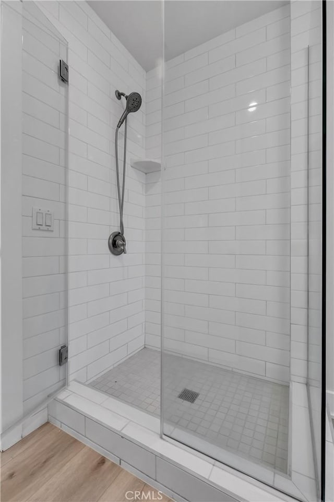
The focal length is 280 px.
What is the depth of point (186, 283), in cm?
117.6
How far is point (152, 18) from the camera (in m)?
1.692
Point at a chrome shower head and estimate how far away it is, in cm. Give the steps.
Position in the image: (130, 104)
Endpoints: (119, 127), (134, 92)
Size in the image = √((134 - 119)² + (127 - 92)²) = 38 px
True size ≈ 23.6 cm
Distance from the camera = focal length · true size / size in the image = 280 · 23.6 / 38 = 173.9 cm
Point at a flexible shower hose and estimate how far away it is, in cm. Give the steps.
Position in the image: (118, 172)
Endpoints: (122, 234), (125, 119)
Size in the image = √((125 - 122)² + (234 - 119)²) = 115 px
True size ≈ 74.3 cm
Distance from the camera = focal length · true size / size in the image = 280 · 74.3 / 115 = 180.9 cm
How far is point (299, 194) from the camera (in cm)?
111.4
